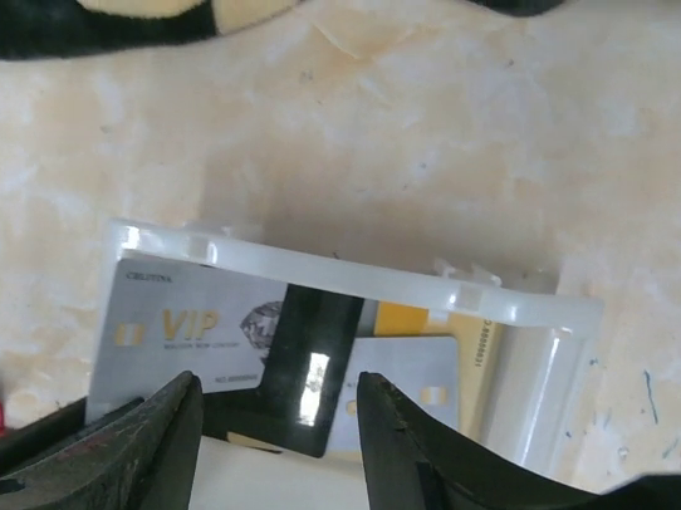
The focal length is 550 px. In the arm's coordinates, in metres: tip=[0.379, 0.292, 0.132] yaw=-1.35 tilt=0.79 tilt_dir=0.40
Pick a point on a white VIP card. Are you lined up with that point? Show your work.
White VIP card: pixel (194, 314)
Spot straight below the gripper: (323, 330)
Error right in the image ≈ -0.047 m
Error up in the image ≈ 0.011 m
Image right, in the arm's axes = (cos(yaw), sin(yaw)) = (cos(-1.35), sin(-1.35)) = (0.219, -0.976)
Image up, in the arm's axes = (-sin(yaw), cos(yaw)) = (0.976, 0.219)
Move = error right · image right + error up · image up = -0.047 · (0.219, -0.976) + 0.011 · (0.976, 0.219) = (0.000, 0.048) m
New position = tip + move = (0.379, 0.292) + (0.000, 0.048) = (0.379, 0.340) m
Distance to move = √(0.000² + 0.048²) = 0.048 m
Lined up (within 0.02 m)? 0.048 ≥ 0.02, so no
